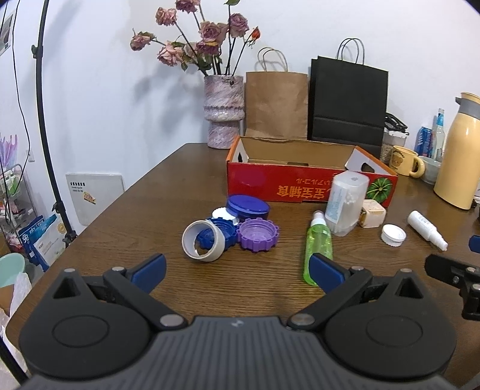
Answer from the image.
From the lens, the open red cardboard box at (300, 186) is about 37 centimeters away.
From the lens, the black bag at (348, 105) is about 59 centimeters away.
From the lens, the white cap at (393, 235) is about 27 centimeters away.
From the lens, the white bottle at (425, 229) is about 27 centimeters away.
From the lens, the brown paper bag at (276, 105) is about 67 centimeters away.
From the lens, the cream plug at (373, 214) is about 31 centimeters away.
